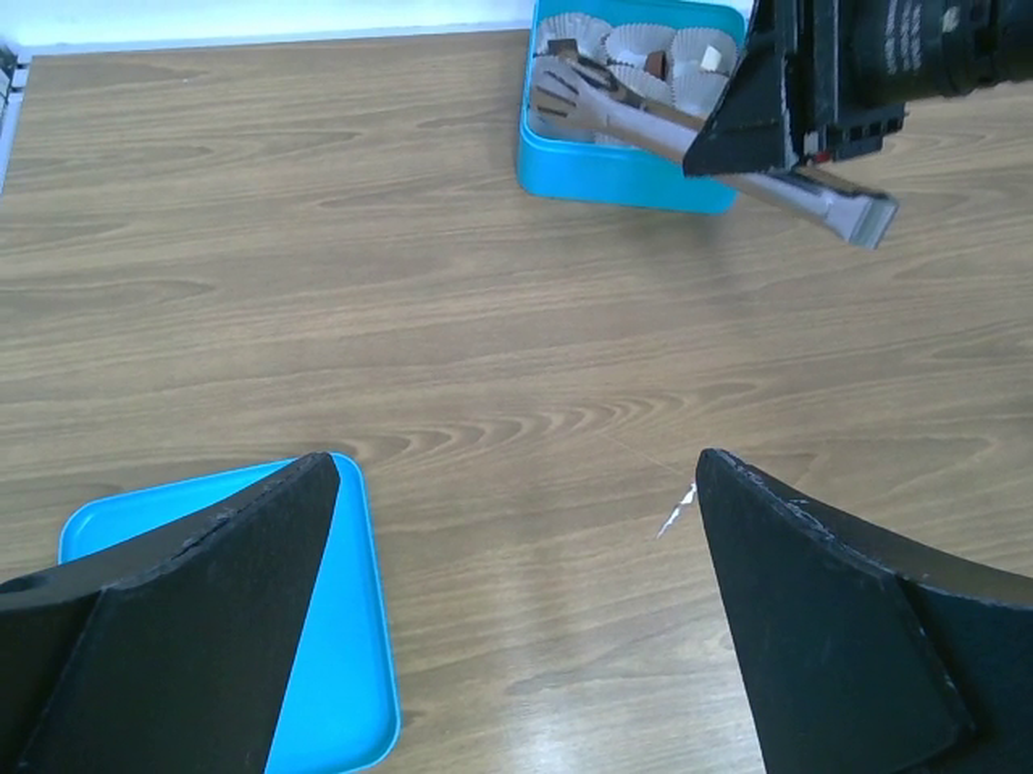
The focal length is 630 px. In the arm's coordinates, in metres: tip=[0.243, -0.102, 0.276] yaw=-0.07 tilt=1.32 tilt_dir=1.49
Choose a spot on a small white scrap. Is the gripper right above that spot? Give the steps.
Small white scrap: pixel (675, 511)
Where the gripper would land: (498, 604)
Error right in the image ≈ 0.119 m
Error up in the image ≈ 0.059 m
Image right, in the arm's axes = (cos(yaw), sin(yaw)) = (cos(-0.07), sin(-0.07)) = (0.998, -0.070)
Image up, in the arm's axes = (-sin(yaw), cos(yaw)) = (0.070, 0.998)
Move = error right * image right + error up * image up = 0.119 * (0.998, -0.070) + 0.059 * (0.070, 0.998) = (0.123, 0.051) m
Goal = tip + move = (0.243, -0.102) + (0.123, 0.051) = (0.366, -0.051) m
Length of the move = sqrt(0.123^2 + 0.051^2) = 0.133 m
Lined up (within 0.02 m)? 0.133 >= 0.02, so no
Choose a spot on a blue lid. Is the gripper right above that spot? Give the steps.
Blue lid: pixel (339, 726)
Where the gripper would land: (498, 604)
Error right in the image ≈ -0.090 m
Error up in the image ≈ -0.067 m
Image right, in the arm's axes = (cos(yaw), sin(yaw)) = (cos(-0.07), sin(-0.07)) = (0.998, -0.070)
Image up, in the arm's axes = (-sin(yaw), cos(yaw)) = (0.070, 0.998)
Move = error right * image right + error up * image up = -0.090 * (0.998, -0.070) + (-0.067) * (0.070, 0.998) = (-0.095, -0.061) m
Goal = tip + move = (0.243, -0.102) + (-0.095, -0.061) = (0.148, -0.163) m
Length of the move = sqrt((-0.095)^2 + (-0.061)^2) = 0.113 m
Lined up (within 0.02 m)? 0.113 >= 0.02, so no
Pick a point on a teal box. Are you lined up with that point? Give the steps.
Teal box: pixel (554, 168)
Where the gripper would land: (498, 604)
Error right in the image ≈ 0.041 m
Error up in the image ≈ 0.318 m
Image right, in the arm's axes = (cos(yaw), sin(yaw)) = (cos(-0.07), sin(-0.07)) = (0.998, -0.070)
Image up, in the arm's axes = (-sin(yaw), cos(yaw)) = (0.070, 0.998)
Move = error right * image right + error up * image up = 0.041 * (0.998, -0.070) + 0.318 * (0.070, 0.998) = (0.063, 0.314) m
Goal = tip + move = (0.243, -0.102) + (0.063, 0.314) = (0.306, 0.212) m
Length of the move = sqrt(0.063^2 + 0.314^2) = 0.320 m
Lined up (within 0.02 m)? 0.320 >= 0.02, so no
